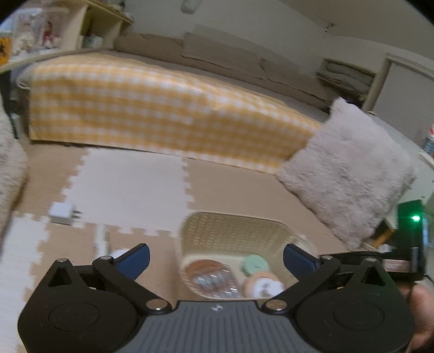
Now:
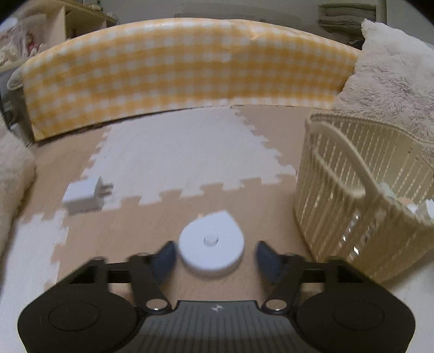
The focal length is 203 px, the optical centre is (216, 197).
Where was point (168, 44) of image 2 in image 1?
[146, 99]
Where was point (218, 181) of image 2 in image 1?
[143, 227]
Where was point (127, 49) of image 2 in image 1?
[115, 93]
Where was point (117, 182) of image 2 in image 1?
[84, 208]
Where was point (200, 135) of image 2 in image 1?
[147, 183]
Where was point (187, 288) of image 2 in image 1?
hidden
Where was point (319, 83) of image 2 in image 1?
[268, 151]
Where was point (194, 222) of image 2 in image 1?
[119, 251]
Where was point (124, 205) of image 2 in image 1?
[86, 227]
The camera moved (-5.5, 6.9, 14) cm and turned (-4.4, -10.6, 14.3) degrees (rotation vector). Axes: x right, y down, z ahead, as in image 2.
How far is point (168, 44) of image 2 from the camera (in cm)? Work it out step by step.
Match in image 1: (146, 99)
Lens distortion: too large to triangulate
Depth: about 31.0 cm
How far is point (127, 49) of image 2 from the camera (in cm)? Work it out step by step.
Match in image 1: (115, 93)
Lens distortion: too large to triangulate
Depth: about 29.5 cm
